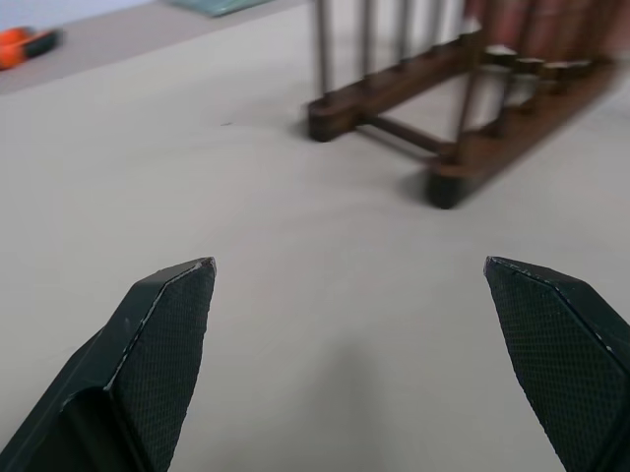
Given the rack at (463, 109) and the point at (170, 345), return the one closer to the camera. -> point at (170, 345)
Given the point at (473, 70) and the point at (184, 350), return the one closer to the camera. -> point at (184, 350)
Given the point at (563, 135) and the point at (451, 158), return the one closer to the camera. -> point at (451, 158)
Given the point at (28, 28) and the point at (495, 293), return the one closer to the camera. -> point at (495, 293)
